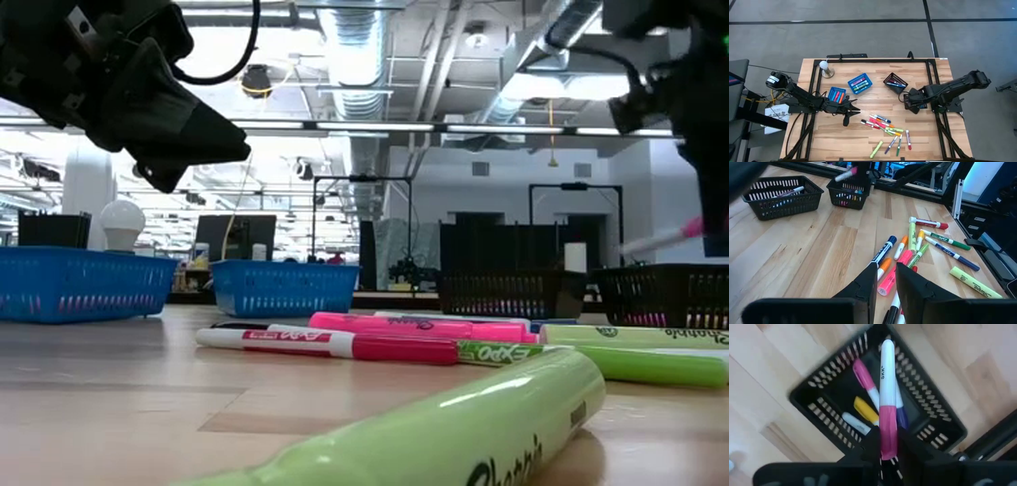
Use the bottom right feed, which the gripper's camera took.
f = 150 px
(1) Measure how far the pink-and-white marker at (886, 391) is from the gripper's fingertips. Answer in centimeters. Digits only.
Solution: 2.9
